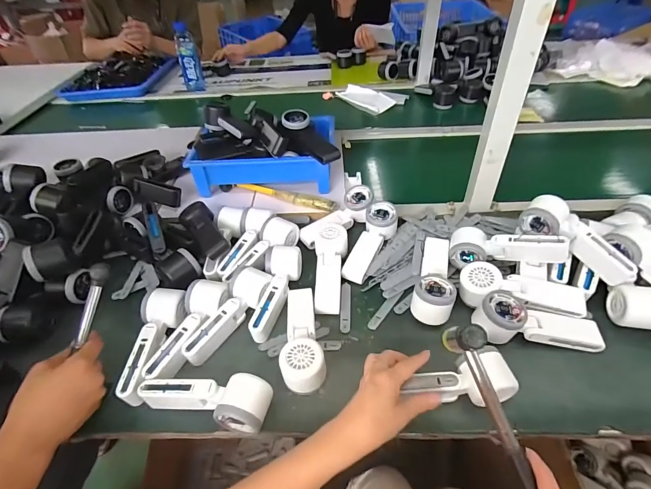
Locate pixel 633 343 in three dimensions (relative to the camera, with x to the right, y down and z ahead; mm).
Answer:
(431, 138, 493)

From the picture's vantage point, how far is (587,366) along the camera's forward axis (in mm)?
468

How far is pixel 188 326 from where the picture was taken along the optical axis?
51.3cm

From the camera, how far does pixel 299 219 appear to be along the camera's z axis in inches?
28.03

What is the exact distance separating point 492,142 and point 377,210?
225 mm

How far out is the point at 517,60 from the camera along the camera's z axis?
508 mm

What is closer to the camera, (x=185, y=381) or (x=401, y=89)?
(x=185, y=381)

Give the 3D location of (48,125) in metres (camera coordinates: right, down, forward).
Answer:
(-0.999, -0.429, 1.269)

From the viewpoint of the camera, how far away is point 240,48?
4.730ft

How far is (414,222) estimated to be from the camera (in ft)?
2.219

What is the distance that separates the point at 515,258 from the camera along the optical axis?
56.5cm

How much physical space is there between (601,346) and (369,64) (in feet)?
4.245

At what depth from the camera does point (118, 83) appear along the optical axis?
1.277 meters

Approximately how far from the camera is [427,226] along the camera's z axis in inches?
26.28

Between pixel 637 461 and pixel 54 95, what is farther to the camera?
pixel 54 95

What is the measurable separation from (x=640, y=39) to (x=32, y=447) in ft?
6.996

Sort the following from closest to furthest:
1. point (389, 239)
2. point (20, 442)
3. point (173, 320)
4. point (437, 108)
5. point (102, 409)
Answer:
point (20, 442), point (102, 409), point (173, 320), point (389, 239), point (437, 108)

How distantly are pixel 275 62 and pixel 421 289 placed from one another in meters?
1.387

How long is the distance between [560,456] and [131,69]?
159.7 centimetres

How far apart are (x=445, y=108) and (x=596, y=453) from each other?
0.961 metres

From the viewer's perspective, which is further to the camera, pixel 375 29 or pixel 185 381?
pixel 375 29

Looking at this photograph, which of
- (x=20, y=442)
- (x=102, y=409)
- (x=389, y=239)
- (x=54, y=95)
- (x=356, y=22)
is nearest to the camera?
(x=20, y=442)

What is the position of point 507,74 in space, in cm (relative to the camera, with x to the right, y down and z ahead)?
(27.0, -25.3, 52.3)
